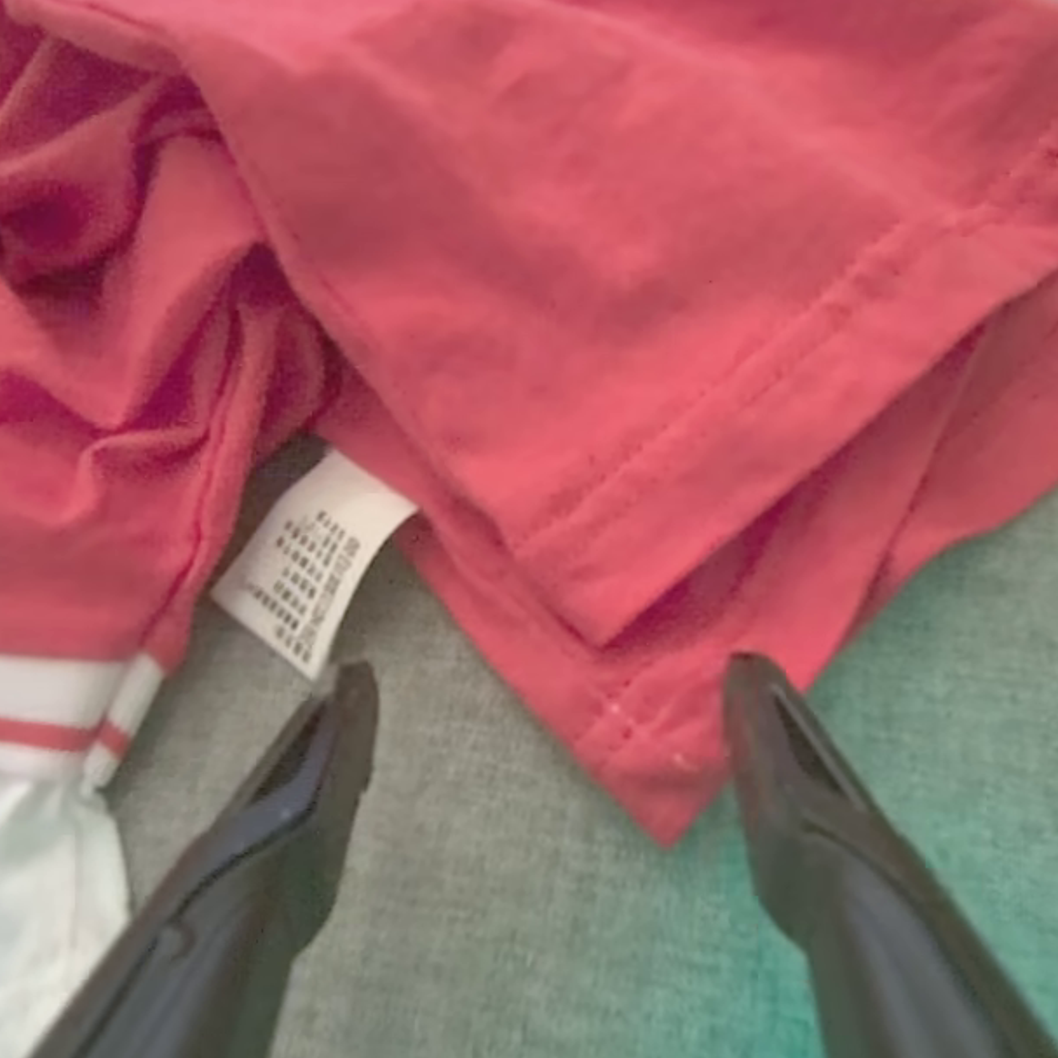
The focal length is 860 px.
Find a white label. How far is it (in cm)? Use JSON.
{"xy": [291, 579], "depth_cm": 13.7}
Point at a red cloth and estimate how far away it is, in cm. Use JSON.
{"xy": [654, 218], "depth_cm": 11.8}
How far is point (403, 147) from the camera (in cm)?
11.1
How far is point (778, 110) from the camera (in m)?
0.125
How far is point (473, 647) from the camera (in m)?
0.130
